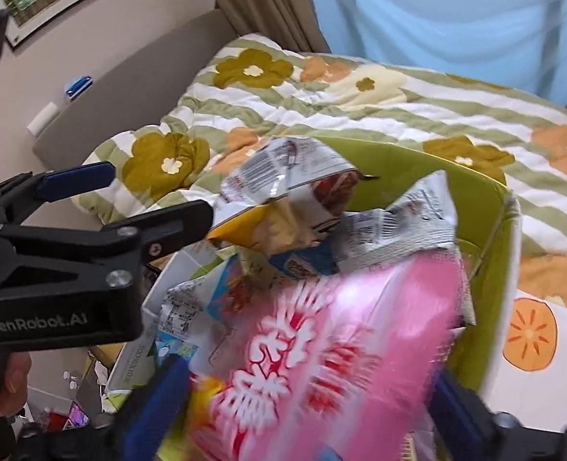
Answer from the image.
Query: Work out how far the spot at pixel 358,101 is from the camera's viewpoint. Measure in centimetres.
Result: 87.3
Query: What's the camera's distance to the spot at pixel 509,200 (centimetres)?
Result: 19.4
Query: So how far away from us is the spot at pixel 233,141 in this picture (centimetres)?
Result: 86.7
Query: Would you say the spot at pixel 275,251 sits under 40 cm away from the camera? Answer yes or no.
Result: yes
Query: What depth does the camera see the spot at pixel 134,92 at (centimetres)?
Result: 96.1
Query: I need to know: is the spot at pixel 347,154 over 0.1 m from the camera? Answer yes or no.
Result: yes
